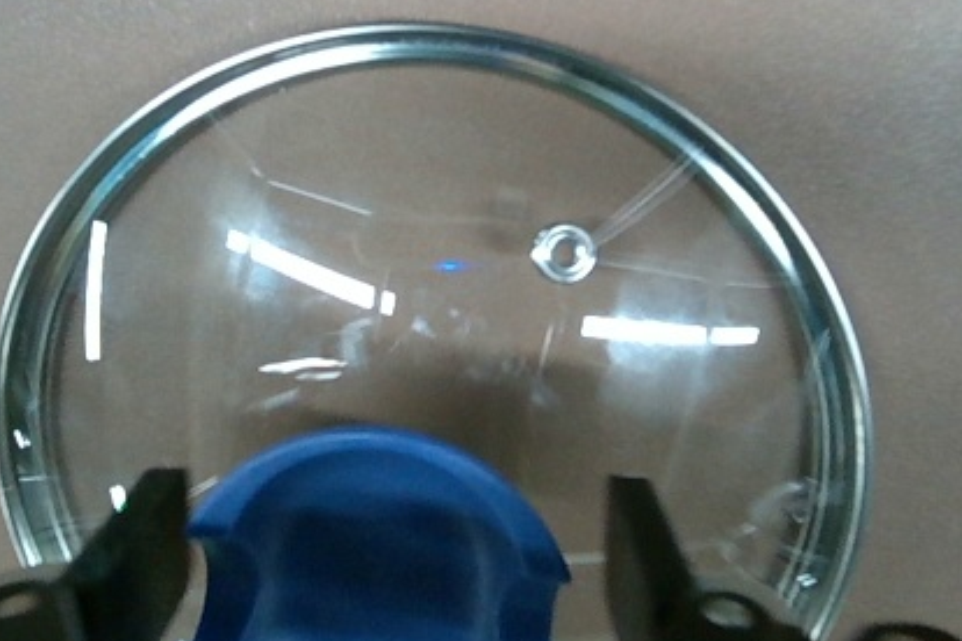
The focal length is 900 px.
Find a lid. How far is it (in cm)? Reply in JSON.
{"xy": [463, 238], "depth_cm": 17.5}
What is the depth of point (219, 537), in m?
0.134
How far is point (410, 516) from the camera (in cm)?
13.3
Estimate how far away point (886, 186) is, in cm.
16.7
